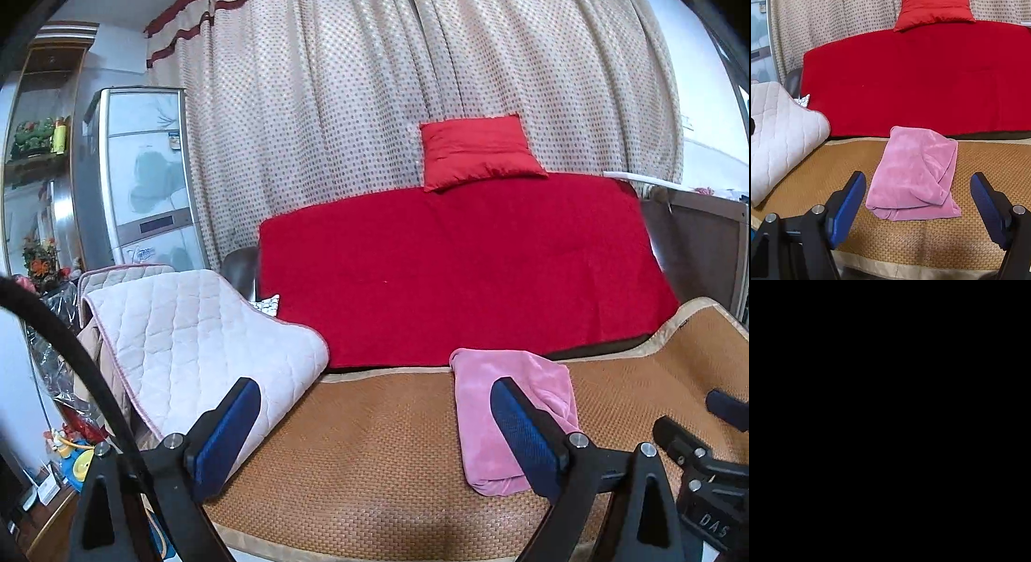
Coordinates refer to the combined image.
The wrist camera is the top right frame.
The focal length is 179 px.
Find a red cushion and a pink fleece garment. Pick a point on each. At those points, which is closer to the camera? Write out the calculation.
Red cushion: at (936, 5), depth: about 80.9 cm
Pink fleece garment: at (916, 176), depth: about 40.8 cm
Depths: 40.8 < 80.9
Closer to the camera: pink fleece garment
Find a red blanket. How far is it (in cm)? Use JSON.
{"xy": [930, 80], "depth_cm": 76.9}
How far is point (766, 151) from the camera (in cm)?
52.5
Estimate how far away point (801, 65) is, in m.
1.150
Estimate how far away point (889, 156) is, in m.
0.503
